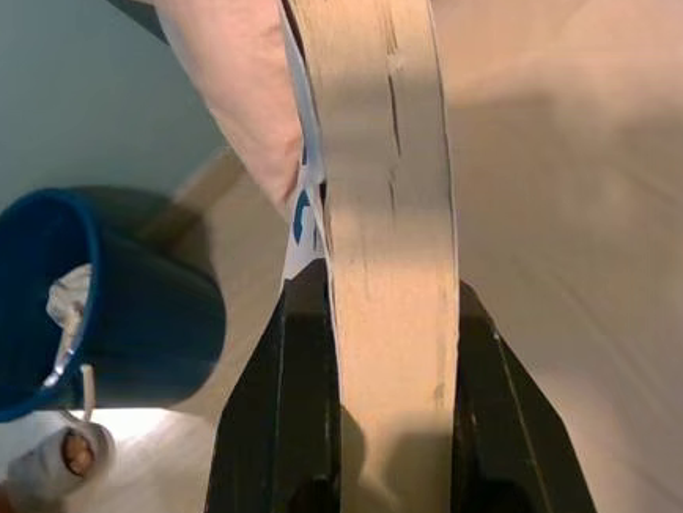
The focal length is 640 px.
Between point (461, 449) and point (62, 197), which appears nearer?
point (461, 449)

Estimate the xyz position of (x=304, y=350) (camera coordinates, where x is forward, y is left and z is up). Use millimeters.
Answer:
(77, 5, -11)

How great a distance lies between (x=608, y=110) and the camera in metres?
0.30

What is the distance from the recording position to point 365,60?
71 millimetres

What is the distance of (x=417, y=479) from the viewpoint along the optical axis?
0.237ft

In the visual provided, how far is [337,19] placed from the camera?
0.236 ft

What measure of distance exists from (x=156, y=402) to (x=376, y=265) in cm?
88.7

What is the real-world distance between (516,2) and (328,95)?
314mm

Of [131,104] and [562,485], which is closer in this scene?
[562,485]

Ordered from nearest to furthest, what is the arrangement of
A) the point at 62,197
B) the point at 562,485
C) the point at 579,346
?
the point at 562,485, the point at 579,346, the point at 62,197

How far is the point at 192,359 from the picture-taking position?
91.3cm

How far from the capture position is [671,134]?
0.28 m

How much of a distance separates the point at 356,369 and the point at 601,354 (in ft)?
0.70

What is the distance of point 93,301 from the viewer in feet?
2.46

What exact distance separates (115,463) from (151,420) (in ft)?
0.30

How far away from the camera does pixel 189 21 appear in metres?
0.36

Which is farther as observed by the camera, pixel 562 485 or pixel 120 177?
pixel 120 177

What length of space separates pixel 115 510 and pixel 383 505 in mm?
1056

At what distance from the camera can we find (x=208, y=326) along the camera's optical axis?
94.9 cm

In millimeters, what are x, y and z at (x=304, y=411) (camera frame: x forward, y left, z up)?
(69, 4, -16)

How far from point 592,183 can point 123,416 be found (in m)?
0.96

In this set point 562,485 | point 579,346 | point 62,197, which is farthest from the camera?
point 62,197

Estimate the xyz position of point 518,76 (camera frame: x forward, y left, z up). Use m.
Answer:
(0.326, -0.091, 0.093)
